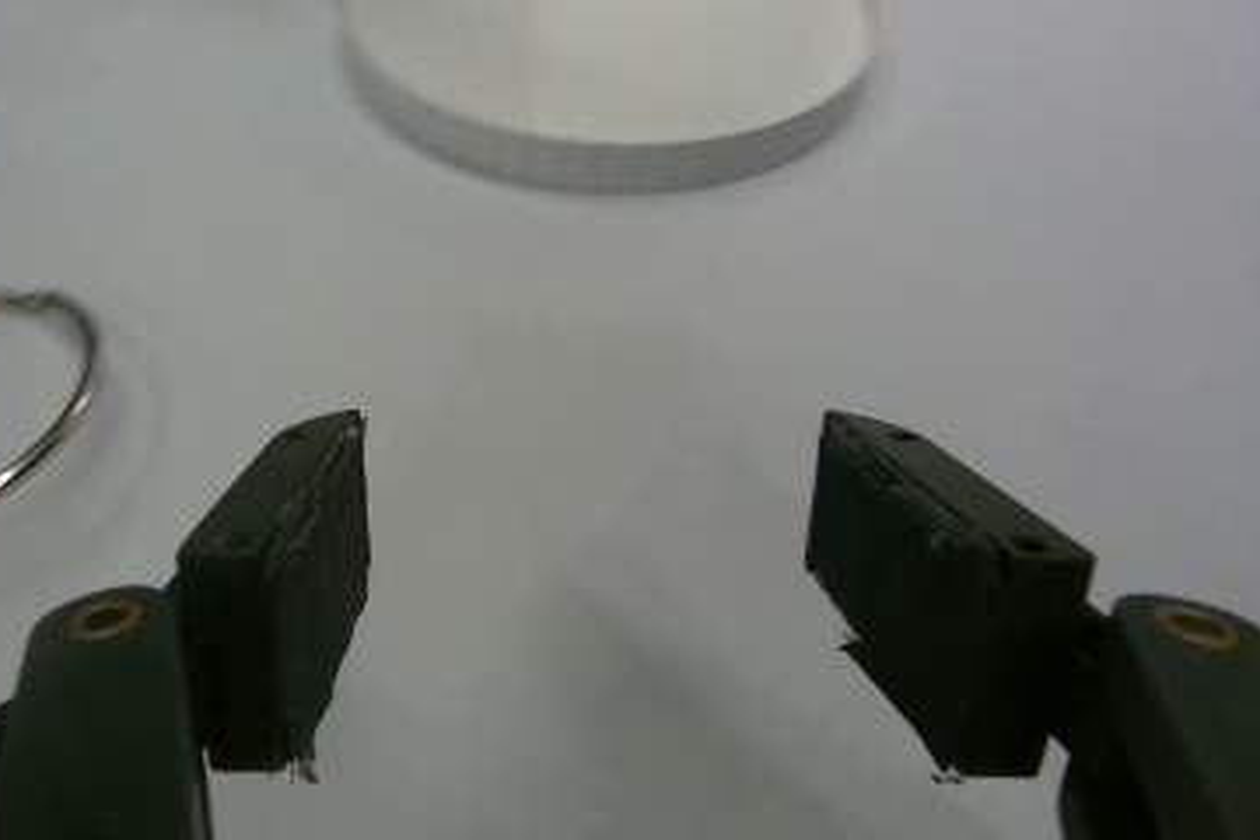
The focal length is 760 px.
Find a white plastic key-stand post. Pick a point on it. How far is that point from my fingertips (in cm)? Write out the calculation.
Where the fingertips would meet: pixel (583, 463), depth ≈ 11.2 cm
White plastic key-stand post: pixel (572, 96), depth ≈ 21.4 cm
Ahead = object depth − fingertip depth = 21.4 − 11.2 = 10.2 cm
Right of the fingertips ≈ 0.5 cm
Down from the fingertips ≈ -9.8 cm
Total distance = √(ahead² + right² + down²) = √(10.2² + 0.5² + (-9.8)²) = 14.2 cm
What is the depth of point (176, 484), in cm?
15.8
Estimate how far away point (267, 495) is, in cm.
7.7
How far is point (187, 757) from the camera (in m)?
0.052
